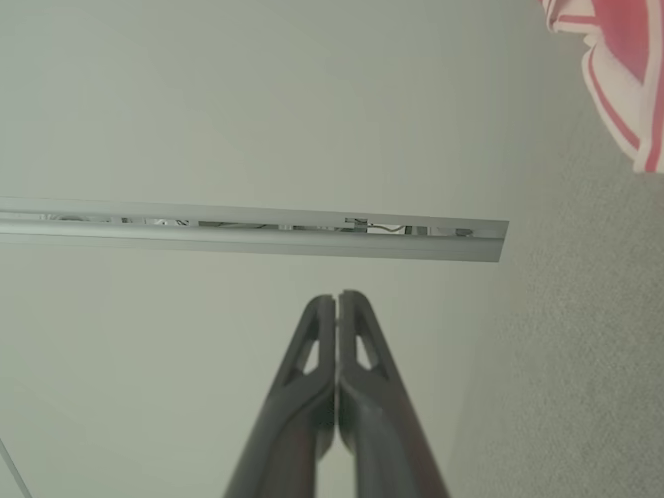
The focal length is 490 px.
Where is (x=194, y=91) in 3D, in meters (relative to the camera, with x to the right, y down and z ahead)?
(-0.147, -0.169, 0.523)

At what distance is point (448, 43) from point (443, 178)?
15.5cm

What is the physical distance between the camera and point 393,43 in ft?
1.592

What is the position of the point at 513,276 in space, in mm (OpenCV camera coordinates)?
(143, 21, 393)

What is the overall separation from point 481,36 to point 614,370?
1.198 feet

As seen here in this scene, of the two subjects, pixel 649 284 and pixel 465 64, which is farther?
pixel 465 64

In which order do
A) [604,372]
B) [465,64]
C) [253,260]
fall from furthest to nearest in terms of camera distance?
1. [253,260]
2. [465,64]
3. [604,372]

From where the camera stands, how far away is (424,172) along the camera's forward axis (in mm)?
568

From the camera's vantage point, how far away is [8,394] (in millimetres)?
815

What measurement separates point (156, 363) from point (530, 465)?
0.570m

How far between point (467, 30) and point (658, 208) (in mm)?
336

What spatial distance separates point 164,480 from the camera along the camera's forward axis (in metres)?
0.926

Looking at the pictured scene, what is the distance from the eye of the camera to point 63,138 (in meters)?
0.559

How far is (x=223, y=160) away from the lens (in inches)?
22.21

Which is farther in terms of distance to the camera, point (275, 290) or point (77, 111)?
point (275, 290)

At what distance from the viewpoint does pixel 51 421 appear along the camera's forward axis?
844 mm

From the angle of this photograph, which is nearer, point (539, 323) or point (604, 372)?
point (604, 372)

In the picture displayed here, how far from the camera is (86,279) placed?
0.669m

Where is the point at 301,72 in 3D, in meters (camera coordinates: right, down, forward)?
(-0.032, -0.183, 0.506)

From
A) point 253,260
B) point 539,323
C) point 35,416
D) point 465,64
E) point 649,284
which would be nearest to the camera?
point 649,284

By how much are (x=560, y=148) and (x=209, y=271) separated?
0.462 meters

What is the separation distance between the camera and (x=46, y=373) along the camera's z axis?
77.9cm

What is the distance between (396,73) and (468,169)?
147 mm
